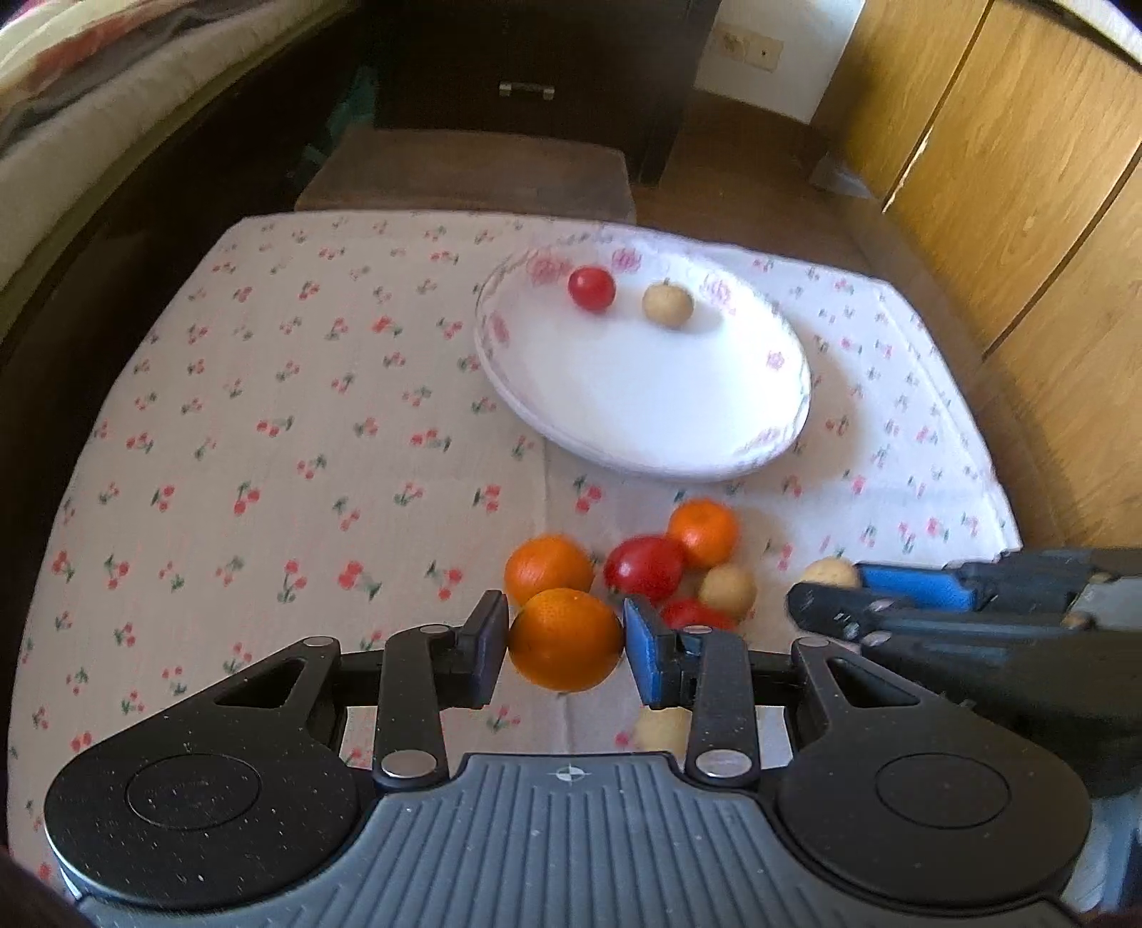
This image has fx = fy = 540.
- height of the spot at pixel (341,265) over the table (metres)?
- It's 0.000 m up.
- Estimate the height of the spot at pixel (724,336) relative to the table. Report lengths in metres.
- Its height is 0.017 m.
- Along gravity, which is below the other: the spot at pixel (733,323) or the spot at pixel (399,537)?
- It's the spot at pixel (399,537).
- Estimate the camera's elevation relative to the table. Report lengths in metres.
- The camera is at 0.213 m.
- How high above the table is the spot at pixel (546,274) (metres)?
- It's 0.022 m up.
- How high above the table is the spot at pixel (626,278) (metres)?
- Its height is 0.018 m.
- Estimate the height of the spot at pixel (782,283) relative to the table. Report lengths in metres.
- Its height is 0.016 m.
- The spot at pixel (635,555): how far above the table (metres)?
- It's 0.026 m up.
